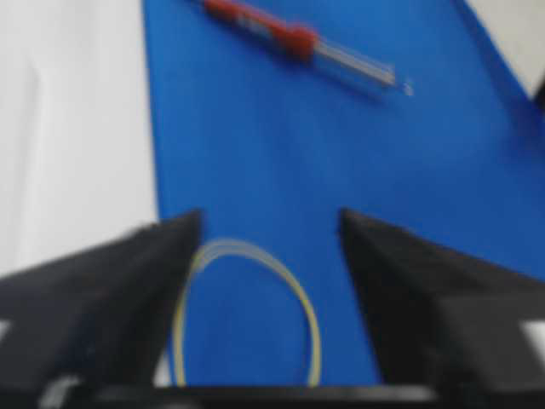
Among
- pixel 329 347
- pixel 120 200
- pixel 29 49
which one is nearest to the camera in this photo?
pixel 329 347

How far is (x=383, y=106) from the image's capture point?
415mm

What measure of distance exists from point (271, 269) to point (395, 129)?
0.482 feet

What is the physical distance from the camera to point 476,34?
47.2cm

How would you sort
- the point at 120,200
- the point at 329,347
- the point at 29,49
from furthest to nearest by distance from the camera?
the point at 29,49 → the point at 120,200 → the point at 329,347

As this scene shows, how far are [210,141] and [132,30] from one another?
14.4 centimetres

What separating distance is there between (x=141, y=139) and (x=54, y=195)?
2.98 inches

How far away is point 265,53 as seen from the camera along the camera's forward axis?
1.475ft

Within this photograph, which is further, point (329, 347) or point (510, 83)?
point (510, 83)

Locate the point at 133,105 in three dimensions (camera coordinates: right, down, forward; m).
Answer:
(-0.099, -0.073, 0.414)

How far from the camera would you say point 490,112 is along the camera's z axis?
1.347 ft

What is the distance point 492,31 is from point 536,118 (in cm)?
10.9

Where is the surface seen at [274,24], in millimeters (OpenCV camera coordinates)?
(10, -142, 436)

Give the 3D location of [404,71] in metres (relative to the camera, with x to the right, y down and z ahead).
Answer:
(0.116, -0.106, 0.441)

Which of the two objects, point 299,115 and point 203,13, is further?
point 203,13

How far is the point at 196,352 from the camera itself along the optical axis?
0.31 meters

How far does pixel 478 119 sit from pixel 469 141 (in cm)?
2.5

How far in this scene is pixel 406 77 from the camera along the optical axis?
436 millimetres

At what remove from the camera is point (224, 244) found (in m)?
0.35

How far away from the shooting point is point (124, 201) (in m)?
0.36

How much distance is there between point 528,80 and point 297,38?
190mm

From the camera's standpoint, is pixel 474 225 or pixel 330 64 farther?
pixel 330 64

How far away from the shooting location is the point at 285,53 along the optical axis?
45.1 cm
